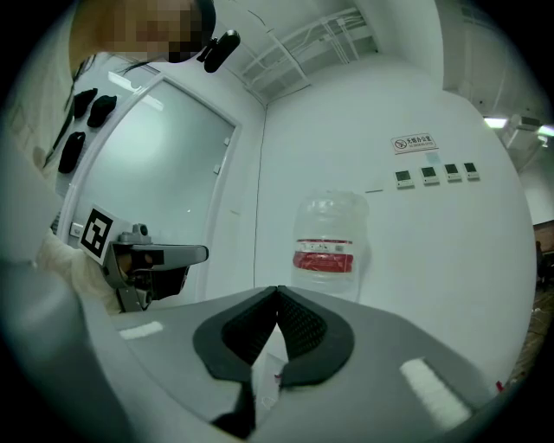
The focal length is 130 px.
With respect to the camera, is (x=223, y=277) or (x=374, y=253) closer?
(x=374, y=253)

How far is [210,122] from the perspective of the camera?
1006mm

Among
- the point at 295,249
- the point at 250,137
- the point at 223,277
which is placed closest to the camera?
the point at 295,249

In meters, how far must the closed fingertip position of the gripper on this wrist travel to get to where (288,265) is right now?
0.658

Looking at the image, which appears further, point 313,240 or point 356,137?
point 356,137

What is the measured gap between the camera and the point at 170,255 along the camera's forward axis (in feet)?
0.477

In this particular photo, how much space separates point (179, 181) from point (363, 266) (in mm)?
1245

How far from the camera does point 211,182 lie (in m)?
1.001

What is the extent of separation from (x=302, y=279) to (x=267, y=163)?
100.0 cm

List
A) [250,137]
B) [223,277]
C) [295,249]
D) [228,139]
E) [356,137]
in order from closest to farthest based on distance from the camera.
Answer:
[295,249]
[356,137]
[223,277]
[228,139]
[250,137]

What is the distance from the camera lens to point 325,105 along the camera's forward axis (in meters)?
0.897

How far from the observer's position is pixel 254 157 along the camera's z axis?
1279 millimetres

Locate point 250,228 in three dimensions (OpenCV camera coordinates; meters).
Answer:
(-0.210, 0.071, 1.009)

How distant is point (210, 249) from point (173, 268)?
0.857m

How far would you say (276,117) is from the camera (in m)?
1.300

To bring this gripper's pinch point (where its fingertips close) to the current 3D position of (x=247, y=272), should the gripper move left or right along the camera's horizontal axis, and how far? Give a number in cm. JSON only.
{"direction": "left", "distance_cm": 21.5}

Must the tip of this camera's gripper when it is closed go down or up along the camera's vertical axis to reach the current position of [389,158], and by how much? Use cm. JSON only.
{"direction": "up", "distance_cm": 37.6}

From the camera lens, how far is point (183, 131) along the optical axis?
81.9 centimetres

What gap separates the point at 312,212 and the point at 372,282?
0.410 meters

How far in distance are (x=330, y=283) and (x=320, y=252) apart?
102 millimetres

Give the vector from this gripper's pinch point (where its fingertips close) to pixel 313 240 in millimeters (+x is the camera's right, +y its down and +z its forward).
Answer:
(126, 16, 310)

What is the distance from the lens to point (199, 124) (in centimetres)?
92.4

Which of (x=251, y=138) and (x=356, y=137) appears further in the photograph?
(x=251, y=138)

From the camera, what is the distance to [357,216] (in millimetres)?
401

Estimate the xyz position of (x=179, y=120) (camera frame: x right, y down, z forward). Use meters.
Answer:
(-0.827, -0.841, 0.789)

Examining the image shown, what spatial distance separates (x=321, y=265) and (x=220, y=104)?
170.5 centimetres

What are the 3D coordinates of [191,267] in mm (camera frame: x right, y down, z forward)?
(-620, 348, 817)
